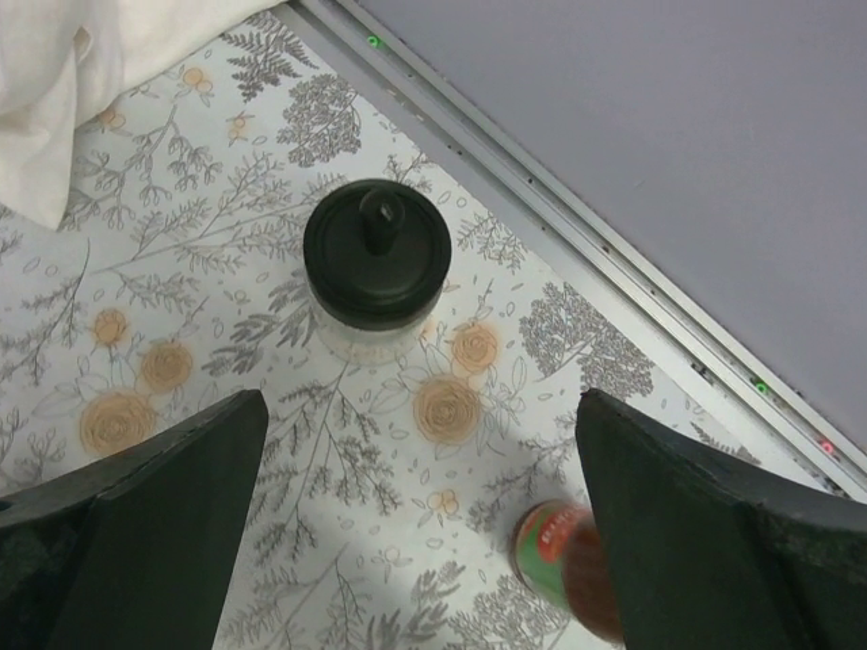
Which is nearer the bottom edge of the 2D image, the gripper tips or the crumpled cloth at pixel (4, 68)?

The gripper tips are nearer the bottom of the 2D image than the crumpled cloth at pixel (4, 68).

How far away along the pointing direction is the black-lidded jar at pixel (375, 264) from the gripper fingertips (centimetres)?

Roughly 9.2cm.

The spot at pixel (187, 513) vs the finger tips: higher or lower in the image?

The spot at pixel (187, 513) is lower in the image.

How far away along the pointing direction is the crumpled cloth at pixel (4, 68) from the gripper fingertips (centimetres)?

Roughly 19.7cm.

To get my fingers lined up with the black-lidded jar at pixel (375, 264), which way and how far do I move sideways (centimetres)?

Something like 1.8cm to the left.

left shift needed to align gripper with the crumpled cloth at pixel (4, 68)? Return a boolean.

True

